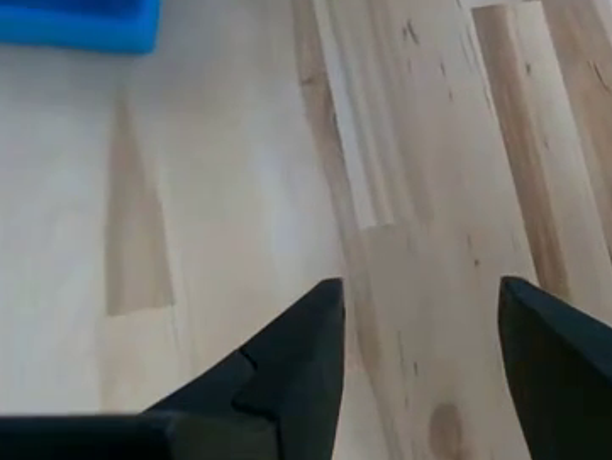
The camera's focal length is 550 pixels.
depth of the spot at pixel <470, 128>: 0.298 meters
distance from the spot at pixel <165, 345> to the spot at pixel <489, 211>: 0.180 meters
real distance the spot at pixel <205, 65> to the spot at pixel <394, 452>: 0.222 meters
